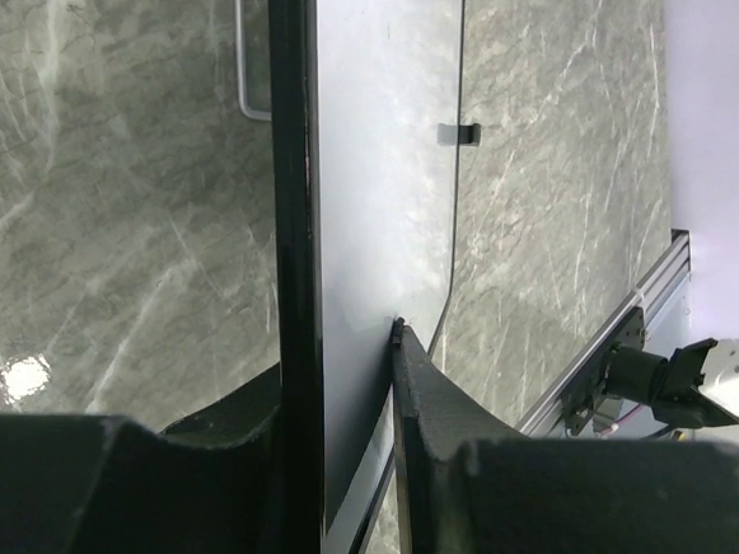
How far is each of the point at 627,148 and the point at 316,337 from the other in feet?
1.983

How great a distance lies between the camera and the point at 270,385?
0.313 ft

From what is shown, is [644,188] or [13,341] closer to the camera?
[13,341]

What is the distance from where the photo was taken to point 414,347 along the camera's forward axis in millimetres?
121

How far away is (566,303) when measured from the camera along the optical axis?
53.8 cm

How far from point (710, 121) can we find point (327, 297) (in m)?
0.765

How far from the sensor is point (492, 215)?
16.77 inches

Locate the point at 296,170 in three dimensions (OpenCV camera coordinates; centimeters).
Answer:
(-1.1, -1.7, 7.8)

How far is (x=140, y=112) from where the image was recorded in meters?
0.238

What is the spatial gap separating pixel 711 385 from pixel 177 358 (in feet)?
1.635

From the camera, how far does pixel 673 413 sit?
53.0 centimetres

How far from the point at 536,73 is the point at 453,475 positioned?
460 millimetres

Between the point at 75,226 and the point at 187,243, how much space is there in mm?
52

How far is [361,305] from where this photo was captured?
0.368 feet

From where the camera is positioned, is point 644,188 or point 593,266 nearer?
point 593,266

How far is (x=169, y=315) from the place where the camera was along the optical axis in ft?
0.860

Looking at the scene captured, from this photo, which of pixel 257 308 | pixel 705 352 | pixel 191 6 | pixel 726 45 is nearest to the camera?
pixel 191 6

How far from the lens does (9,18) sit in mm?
202

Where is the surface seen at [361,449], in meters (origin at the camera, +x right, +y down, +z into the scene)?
(-0.002, 0.041, 0.117)

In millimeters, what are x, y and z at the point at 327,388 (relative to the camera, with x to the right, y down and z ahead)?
(-8, 21, 94)

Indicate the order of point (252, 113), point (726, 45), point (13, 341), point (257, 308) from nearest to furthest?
point (13, 341)
point (252, 113)
point (257, 308)
point (726, 45)

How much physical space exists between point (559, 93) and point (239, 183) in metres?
0.337

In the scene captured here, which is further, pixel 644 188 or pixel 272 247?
pixel 644 188
